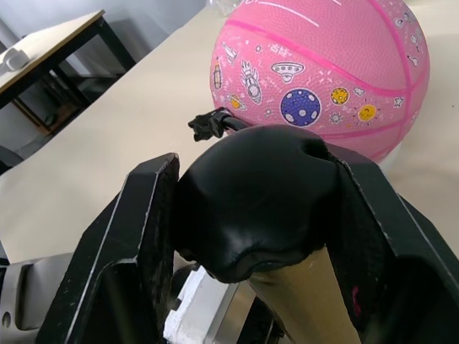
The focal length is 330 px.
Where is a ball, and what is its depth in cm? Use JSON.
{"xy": [321, 52], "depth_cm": 21.2}
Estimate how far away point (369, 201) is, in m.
0.065
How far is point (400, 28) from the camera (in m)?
0.220
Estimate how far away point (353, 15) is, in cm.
21.4
